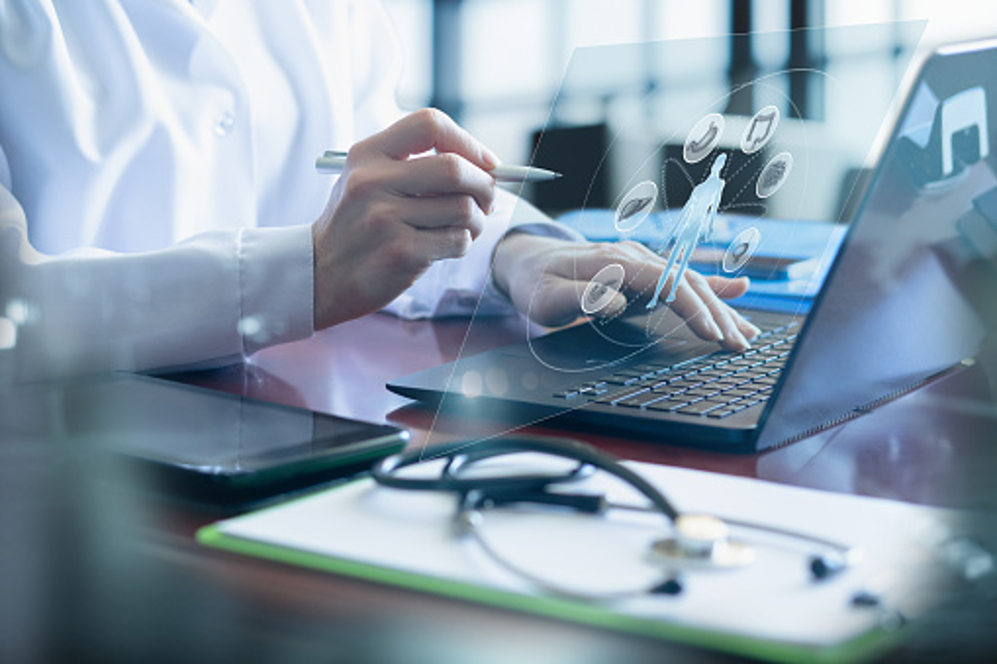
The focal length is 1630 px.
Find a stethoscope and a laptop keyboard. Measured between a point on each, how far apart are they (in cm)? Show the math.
Stethoscope: pixel (549, 488), depth ≈ 76.9 cm
Laptop keyboard: pixel (696, 380), depth ≈ 95.0 cm
Gap across the image ≈ 10.2 cm
Depth gap = 95.0 - 76.9 = 18.1 cm
Distance = sqrt(gap across the image^2 + depth gap^2) = sqrt(10.2^2 + 18.1^2) = 20.8 cm
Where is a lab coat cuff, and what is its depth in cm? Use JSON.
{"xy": [275, 286], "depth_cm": 114.7}
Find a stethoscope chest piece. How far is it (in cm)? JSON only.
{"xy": [702, 545], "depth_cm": 68.6}
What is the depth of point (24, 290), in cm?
114.5
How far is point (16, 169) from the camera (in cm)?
131.5
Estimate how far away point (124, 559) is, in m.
0.704
